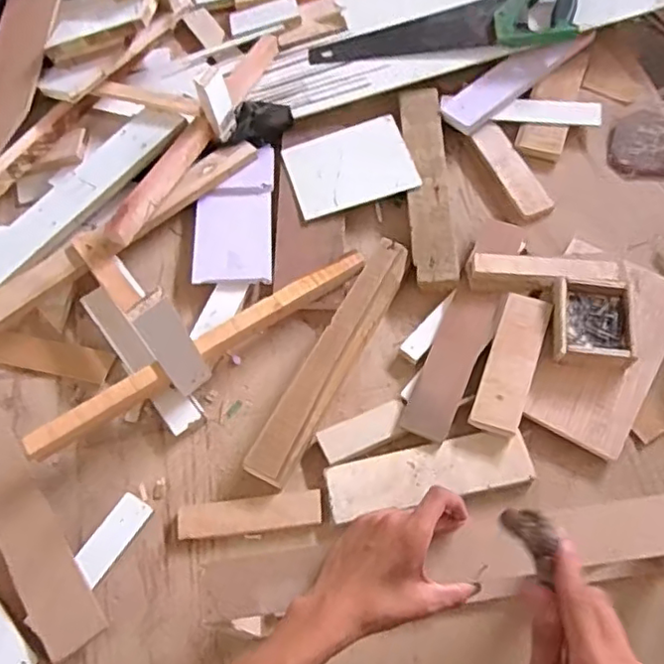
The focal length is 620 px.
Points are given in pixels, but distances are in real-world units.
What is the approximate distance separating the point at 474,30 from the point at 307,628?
3.089 feet

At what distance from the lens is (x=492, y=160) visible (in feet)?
3.19

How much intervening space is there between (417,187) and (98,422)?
0.55 meters

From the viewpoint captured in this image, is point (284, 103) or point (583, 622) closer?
point (583, 622)

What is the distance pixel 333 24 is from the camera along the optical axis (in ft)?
3.61

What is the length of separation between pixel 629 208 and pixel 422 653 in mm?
671

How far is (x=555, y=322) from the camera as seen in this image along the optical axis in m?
0.80

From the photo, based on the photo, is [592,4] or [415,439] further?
[592,4]

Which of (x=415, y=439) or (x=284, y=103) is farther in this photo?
(x=284, y=103)

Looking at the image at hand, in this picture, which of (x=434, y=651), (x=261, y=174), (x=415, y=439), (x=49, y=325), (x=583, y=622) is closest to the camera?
(x=583, y=622)

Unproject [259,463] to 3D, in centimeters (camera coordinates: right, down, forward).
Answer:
(-8.7, 16.0, 74.5)

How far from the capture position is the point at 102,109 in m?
1.04

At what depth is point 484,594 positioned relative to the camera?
65.8cm

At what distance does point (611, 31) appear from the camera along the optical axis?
1.08 metres

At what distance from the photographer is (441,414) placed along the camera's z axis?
2.525 ft

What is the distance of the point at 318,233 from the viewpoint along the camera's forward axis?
0.93 meters

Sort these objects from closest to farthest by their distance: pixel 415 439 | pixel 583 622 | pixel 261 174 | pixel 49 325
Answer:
pixel 583 622, pixel 415 439, pixel 49 325, pixel 261 174

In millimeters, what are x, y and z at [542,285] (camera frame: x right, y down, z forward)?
(287, -61, 857)

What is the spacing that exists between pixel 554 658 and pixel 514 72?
2.939ft

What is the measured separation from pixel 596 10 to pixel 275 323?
0.73m

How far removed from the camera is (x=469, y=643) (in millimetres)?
646

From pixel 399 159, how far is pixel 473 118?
144mm

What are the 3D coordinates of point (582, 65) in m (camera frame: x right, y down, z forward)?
(0.407, -0.431, 1.042)
